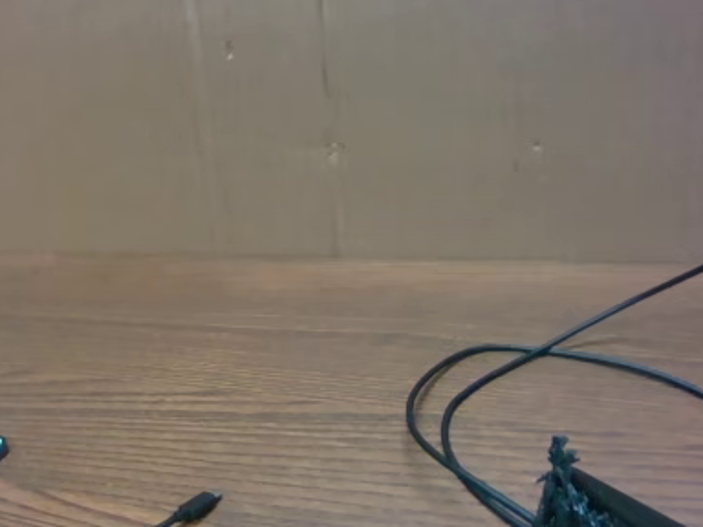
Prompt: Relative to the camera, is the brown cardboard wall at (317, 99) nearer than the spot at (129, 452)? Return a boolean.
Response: false

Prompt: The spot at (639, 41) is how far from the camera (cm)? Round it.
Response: That's 54 centimeters.

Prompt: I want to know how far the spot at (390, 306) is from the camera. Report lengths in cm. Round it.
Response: The camera is 56 centimeters from the spot at (390, 306).

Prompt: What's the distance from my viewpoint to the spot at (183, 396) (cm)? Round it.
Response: Approximately 44 centimeters.

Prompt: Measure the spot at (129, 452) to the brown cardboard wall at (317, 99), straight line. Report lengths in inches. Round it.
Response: About 15 inches.

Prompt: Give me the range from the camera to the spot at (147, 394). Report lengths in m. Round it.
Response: It's 0.44 meters away.

